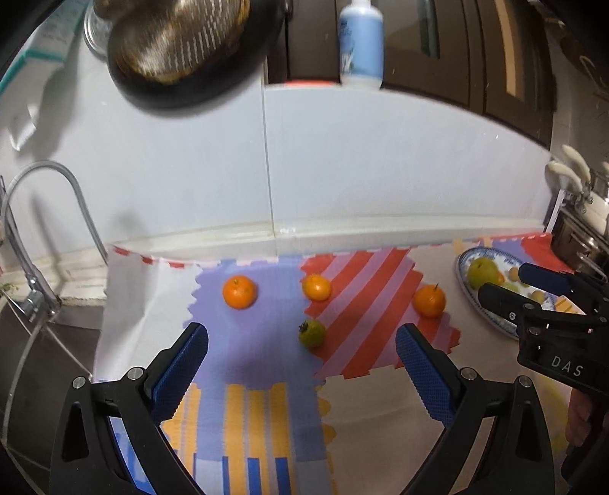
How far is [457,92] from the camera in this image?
0.268m

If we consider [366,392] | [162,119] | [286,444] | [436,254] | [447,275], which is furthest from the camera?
[436,254]

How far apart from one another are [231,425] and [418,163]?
38.7cm

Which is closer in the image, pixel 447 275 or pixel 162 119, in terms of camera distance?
pixel 162 119

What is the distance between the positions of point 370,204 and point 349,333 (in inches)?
7.32

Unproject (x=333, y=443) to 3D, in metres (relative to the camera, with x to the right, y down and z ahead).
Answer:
(0.026, 0.152, 0.148)

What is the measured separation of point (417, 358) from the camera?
83mm

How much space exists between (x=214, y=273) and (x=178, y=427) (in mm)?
216

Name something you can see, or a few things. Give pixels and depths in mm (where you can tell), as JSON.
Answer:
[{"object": "small green fruit", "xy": [311, 332], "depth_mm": 220}, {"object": "curved tap", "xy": [80, 196]}]

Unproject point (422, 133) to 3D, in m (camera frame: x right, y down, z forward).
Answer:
(0.167, -0.175, 0.259)

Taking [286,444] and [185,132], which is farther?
[185,132]

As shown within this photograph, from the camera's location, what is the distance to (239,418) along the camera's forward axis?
167mm

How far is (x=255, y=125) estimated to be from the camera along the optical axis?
0.797ft

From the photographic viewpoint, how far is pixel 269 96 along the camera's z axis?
0.731ft

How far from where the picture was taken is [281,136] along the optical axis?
256 millimetres

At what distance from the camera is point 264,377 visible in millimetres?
202

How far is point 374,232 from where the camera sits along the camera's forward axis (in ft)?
1.097

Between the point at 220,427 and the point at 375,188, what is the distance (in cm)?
33.8
